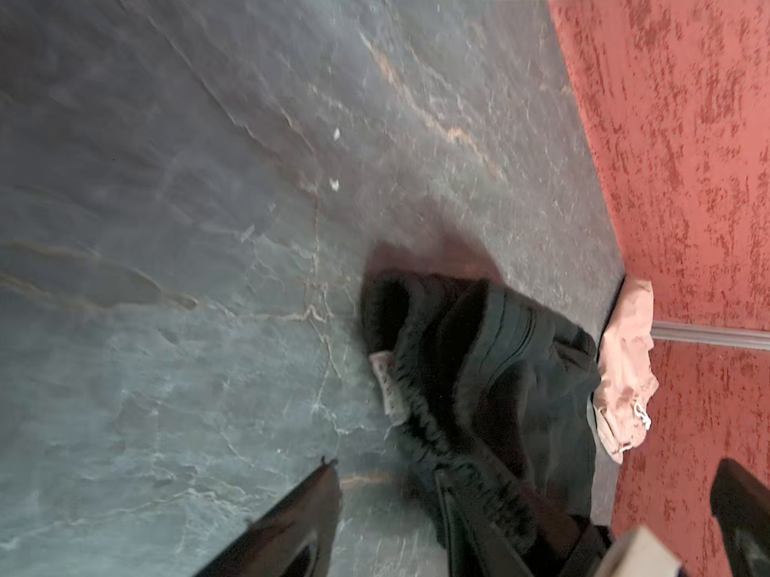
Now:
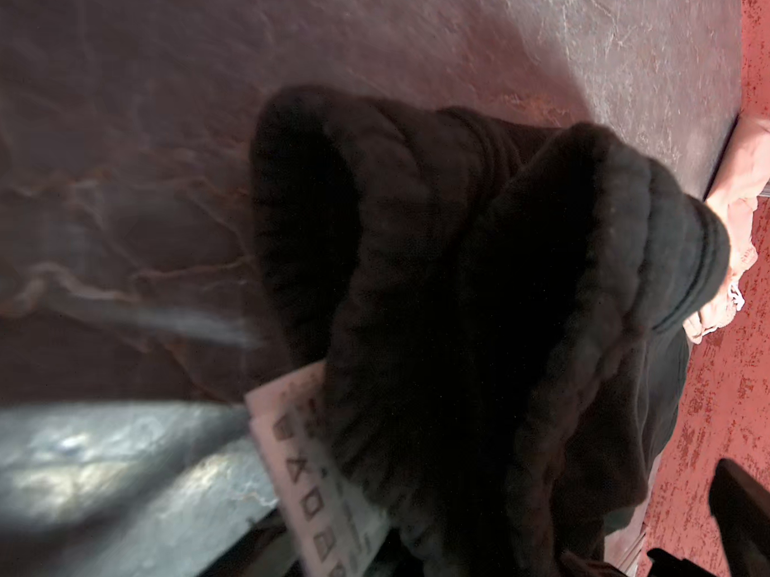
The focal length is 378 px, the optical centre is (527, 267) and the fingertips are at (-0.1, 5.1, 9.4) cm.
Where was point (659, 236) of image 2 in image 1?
[506, 316]
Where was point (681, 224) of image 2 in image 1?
[517, 312]
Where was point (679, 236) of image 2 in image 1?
[516, 316]
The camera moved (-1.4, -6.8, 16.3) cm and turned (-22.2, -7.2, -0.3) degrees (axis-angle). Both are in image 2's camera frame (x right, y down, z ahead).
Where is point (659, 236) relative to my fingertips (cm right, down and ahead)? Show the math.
Match in image 1: (506, 316)
Lens distortion: small
Corrected for the turn = (506, 316) rotated by (22.2, 7.2, 0.3) degrees = (554, 167)
Shift in x = 554 - 659 = -105 px
Pixels from centre = 554 - 527 = 27 px
Depth = (focal length * move right - pixels from centre * move ahead) / shift = (378 * (-1.4) - 27 * 16.3) / (-105) = (-529.2 - 440.1) / (-105) = -969.3 / (-105) = 9.2 cm
Right of the camera = (x - centre x) * depth / focal length = (659 - 527) * 9.2 / 378 = 3.2 cm
Down from the camera = (y - centre y) * depth / focal length = (236 - 267) * 9.2 / 378 = -0.8 cm
Offset = (right, down, depth) - fingertips = (3.2, -0.8, 9.2) - (-0.1, 5.1, 9.4) = (3.3, -5.9, -0.2) cm
Would the fingertips close on that exact spot? no
